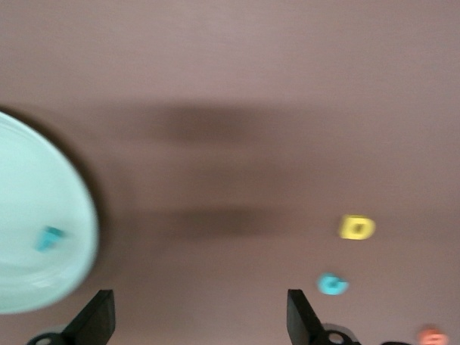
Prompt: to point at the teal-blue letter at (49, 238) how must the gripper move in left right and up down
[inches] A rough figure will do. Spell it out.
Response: Six inches left, zero inches up

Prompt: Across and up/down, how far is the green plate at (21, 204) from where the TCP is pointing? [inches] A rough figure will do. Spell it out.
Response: Seven inches left, one inch up

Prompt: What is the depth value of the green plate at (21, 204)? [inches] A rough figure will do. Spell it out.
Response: Ten inches

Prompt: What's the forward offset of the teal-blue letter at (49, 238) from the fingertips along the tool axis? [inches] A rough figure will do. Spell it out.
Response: Four inches

